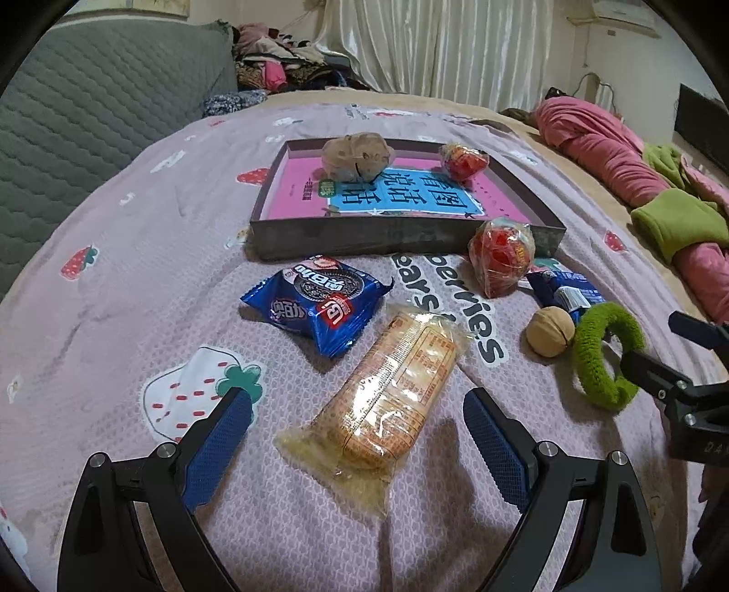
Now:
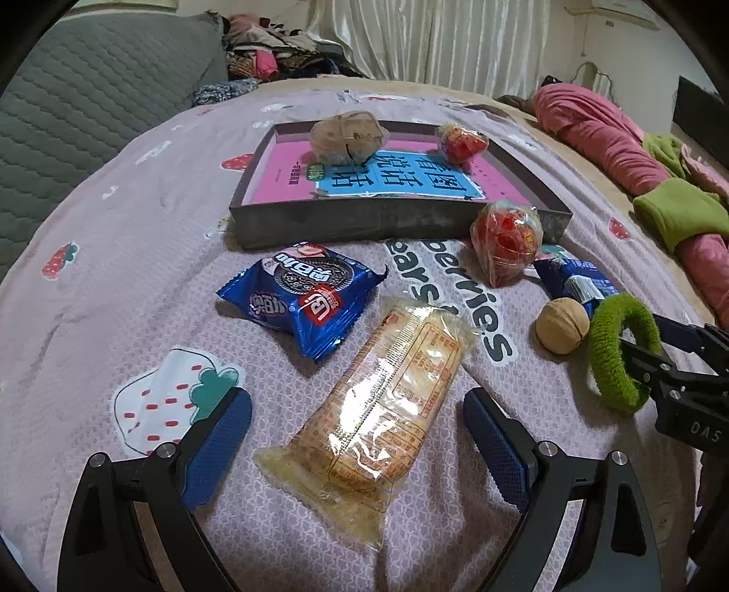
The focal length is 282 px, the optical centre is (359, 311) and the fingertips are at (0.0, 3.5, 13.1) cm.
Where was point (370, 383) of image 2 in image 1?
[378, 375]
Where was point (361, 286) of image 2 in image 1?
[371, 296]
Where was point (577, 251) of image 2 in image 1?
[570, 263]
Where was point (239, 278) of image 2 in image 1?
[261, 286]
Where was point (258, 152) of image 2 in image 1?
[273, 168]
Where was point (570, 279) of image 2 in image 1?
[559, 289]
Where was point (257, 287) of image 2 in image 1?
[278, 294]
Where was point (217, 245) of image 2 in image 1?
[237, 255]
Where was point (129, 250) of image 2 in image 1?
[150, 255]
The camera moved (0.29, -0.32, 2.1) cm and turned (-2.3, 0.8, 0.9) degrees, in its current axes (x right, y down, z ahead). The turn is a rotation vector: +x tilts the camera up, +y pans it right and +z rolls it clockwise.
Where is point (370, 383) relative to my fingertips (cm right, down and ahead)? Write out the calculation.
In image 1: (378, 375)
Lens distortion: small
Without the rotation = (378, 375) rotated by (2.3, -0.8, -0.9) degrees = (375, 363)
Disparity in y = 363 - 383 = -20 px
Pixels from centre = 363 - 311 = 52 px
Depth = (focal length × move down - pixels from centre × move ahead) / disparity = (282 × (-0.32) - 52 × 2.1) / (-20) = (-90.24 - 109.2) / (-20) = -199.44 / (-20) = 10.0 cm
Right of the camera = (x - centre x) × depth / focal length = (370 - 359) × 10.0 / 282 = 0.4 cm
Down from the camera = (y - centre y) × depth / focal length = (383 - 311) × 10.0 / 282 = 2.6 cm
Offset = (right, down, depth) - fingertips = (0.4, 2.6, 10.0) - (0.0, 3.5, 13.1) = (0.4, -0.9, -3.1) cm
Between the fingers? maybe
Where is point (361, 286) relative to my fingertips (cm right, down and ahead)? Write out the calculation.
In image 1: (371, 296)
Lens distortion: small
Without the rotation = (371, 296) rotated by (2.3, -0.8, -0.9) degrees = (367, 284)
Disparity in x = 367 - 361 = 6 px, too small to triangulate
Depth ≈ 14.7 cm
Right of the camera = (x - centre x) × depth / focal length = (361 - 359) × 14.7 / 282 = 0.1 cm
Down from the camera = (y - centre y) × depth / focal length = (286 - 311) × 14.7 / 282 = -1.3 cm
Offset = (right, down, depth) - fingertips = (0.1, -1.3, 14.7) - (0.0, 3.5, 13.1) = (0.1, -4.8, 1.6) cm
Between the fingers? no
